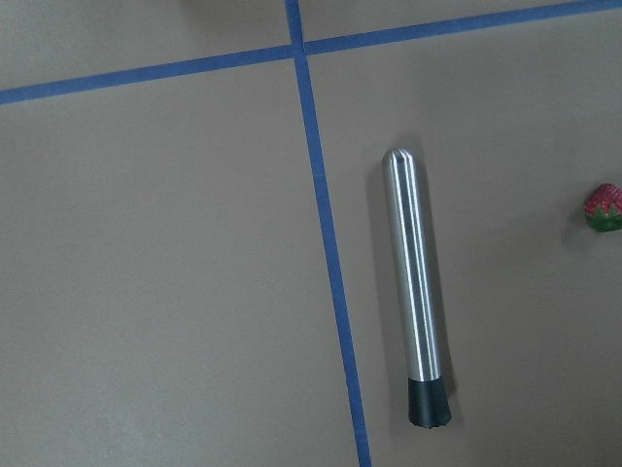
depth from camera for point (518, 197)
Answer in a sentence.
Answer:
The depth of point (518, 197) is 35.0 centimeters.
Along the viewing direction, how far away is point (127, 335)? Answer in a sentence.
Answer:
Looking through the camera, point (127, 335) is about 34.8 centimeters away.
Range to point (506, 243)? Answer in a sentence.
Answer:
The depth of point (506, 243) is 35.3 centimeters.
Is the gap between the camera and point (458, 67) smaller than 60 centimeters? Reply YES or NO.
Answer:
YES.
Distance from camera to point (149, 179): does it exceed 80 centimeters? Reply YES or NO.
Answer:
NO.
